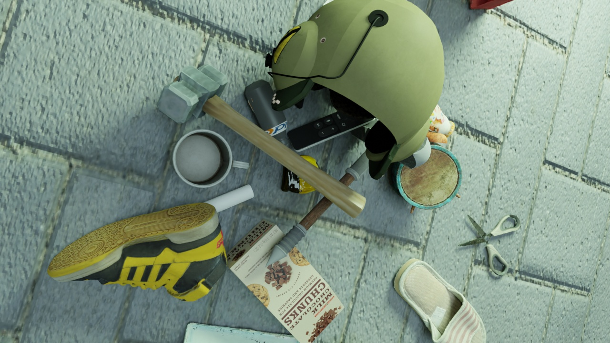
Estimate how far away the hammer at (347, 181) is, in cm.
69.2
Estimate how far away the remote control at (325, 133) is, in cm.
73.3
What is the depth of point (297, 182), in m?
0.71
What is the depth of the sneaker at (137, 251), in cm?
62.9
